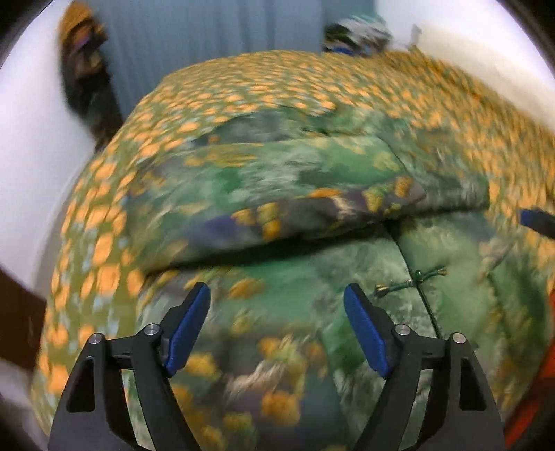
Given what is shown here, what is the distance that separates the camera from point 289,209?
7.98 inches

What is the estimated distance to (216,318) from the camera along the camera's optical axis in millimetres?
161

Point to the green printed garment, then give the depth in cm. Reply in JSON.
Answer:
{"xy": [277, 180], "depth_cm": 23.2}

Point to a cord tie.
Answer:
(403, 285)

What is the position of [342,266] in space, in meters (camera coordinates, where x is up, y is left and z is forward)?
(-0.034, -0.061, 0.184)

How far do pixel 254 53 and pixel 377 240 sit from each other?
1620 millimetres

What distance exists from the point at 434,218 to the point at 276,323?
216 mm

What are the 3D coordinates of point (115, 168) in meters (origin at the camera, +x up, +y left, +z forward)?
(0.135, 0.353, 0.359)

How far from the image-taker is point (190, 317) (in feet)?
0.267

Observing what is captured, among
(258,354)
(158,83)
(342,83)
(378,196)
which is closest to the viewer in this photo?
(258,354)

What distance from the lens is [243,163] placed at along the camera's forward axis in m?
0.264

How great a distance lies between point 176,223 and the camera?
209mm

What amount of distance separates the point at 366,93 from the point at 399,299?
71.1 cm

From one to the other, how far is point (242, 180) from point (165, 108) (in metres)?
0.592

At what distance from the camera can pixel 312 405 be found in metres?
0.111

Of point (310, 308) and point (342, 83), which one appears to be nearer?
point (310, 308)

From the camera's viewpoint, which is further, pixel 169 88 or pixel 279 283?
pixel 169 88

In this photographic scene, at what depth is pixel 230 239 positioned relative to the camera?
19.7 cm

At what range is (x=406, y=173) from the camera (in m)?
0.231
